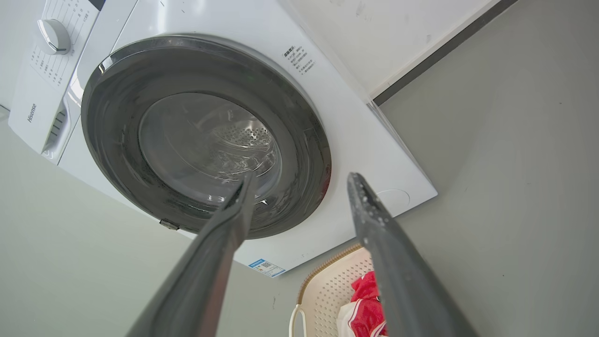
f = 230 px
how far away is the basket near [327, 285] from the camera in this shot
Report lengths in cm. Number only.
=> 56.7
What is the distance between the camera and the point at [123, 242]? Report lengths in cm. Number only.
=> 120.1
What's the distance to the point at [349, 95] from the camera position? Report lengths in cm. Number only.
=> 41.5
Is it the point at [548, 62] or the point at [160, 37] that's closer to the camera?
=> point at [160, 37]
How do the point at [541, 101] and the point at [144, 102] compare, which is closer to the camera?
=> point at [144, 102]
